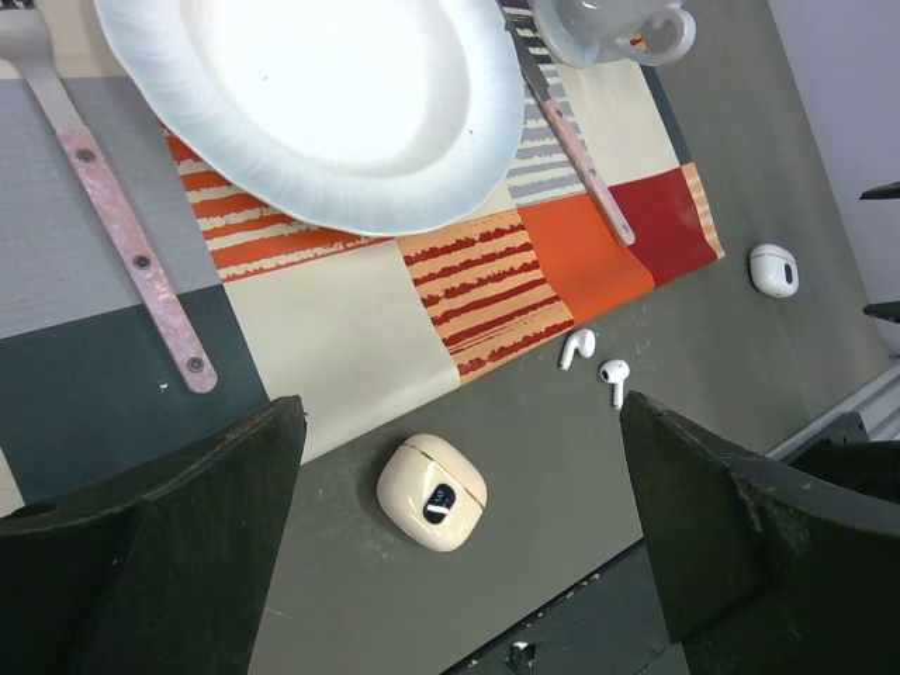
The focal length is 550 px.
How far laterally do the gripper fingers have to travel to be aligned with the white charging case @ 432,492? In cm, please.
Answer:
1.3 centimeters left
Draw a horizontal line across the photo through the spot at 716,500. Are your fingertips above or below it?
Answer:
Above
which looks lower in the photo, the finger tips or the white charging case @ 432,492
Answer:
The white charging case @ 432,492
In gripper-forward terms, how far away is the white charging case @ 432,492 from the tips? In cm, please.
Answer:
About 2.7 centimeters
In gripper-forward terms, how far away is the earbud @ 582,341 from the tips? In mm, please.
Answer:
About 140 millimeters
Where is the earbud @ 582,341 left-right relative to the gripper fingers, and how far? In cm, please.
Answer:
7.6 centimeters right
